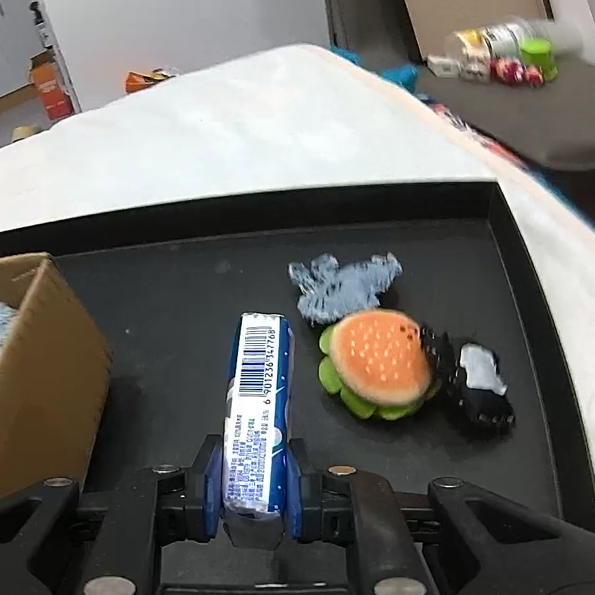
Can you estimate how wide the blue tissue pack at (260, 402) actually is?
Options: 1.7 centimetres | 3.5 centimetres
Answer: 1.7 centimetres
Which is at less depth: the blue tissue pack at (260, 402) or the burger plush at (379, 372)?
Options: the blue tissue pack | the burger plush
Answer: the blue tissue pack
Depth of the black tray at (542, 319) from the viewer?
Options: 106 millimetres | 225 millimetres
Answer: 225 millimetres
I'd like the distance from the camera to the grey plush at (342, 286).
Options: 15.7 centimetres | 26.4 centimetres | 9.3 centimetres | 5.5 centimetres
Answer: 26.4 centimetres
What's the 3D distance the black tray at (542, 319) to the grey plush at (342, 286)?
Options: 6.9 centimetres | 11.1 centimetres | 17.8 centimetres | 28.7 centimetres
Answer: 11.1 centimetres
